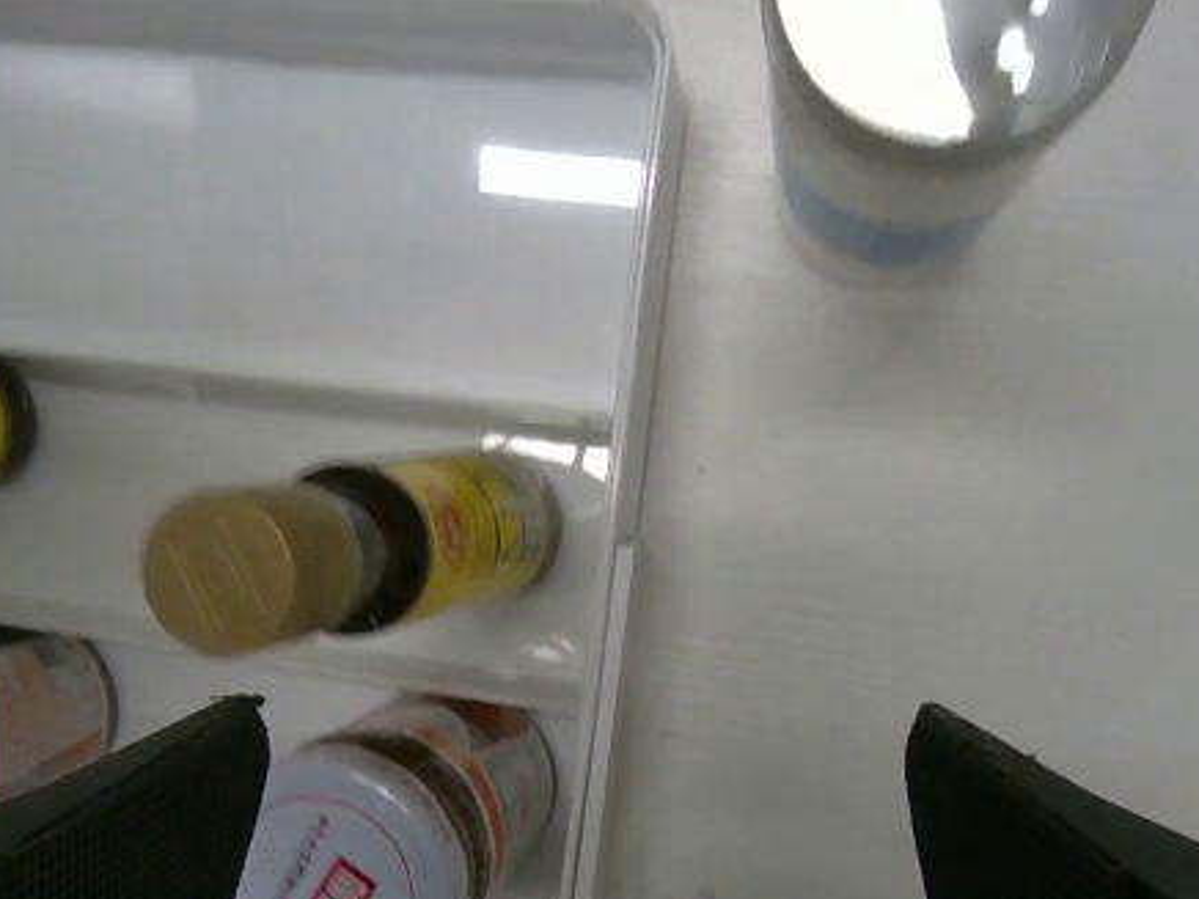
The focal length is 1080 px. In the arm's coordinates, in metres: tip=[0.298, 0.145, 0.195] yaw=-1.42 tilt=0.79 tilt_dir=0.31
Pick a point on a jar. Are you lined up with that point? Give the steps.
Jar: at (397, 820)
Spot straight below the gripper: (701, 596)
Error right in the picture ~ -0.057 m
Error up in the picture ~ -0.040 m
Picture right, in the arm's axes = (cos(yaw), sin(yaw)) = (cos(-1.42), sin(-1.42)) = (0.150, -0.989)
Picture up, in the arm's axes = (-sin(yaw), cos(yaw)) = (0.989, 0.150)
Move = error right * picture right + error up * picture up = -0.057 * (0.150, -0.989) + (-0.040) * (0.989, 0.150) = (-0.048, 0.050) m
Target = tip + move = (0.298, 0.145) + (-0.048, 0.050) = (0.250, 0.195) m
Distance to move = sqrt((-0.048)**2 + 0.050**2) = 0.069 m
Lined up (within 0.02 m)? 0.069 >= 0.02, so no
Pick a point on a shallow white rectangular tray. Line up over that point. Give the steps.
Shallow white rectangular tray: at (276, 229)
Spot straight below the gripper: (701, 596)
Error right in the picture ~ -0.129 m
Error up in the picture ~ 0.110 m
Picture right, in the arm's axes = (cos(yaw), sin(yaw)) = (cos(-1.42), sin(-1.42)) = (0.150, -0.989)
Picture up, in the arm's axes = (-sin(yaw), cos(yaw)) = (0.989, 0.150)
Move = error right * picture right + error up * picture up = -0.129 * (0.150, -0.989) + 0.110 * (0.989, 0.150) = (0.089, 0.144) m
Target = tip + move = (0.298, 0.145) + (0.089, 0.144) = (0.387, 0.289) m
Distance to move = sqrt(0.089**2 + 0.144**2) = 0.169 m
Lined up before moving (within 0.02 m)? 0.169 >= 0.02, so no
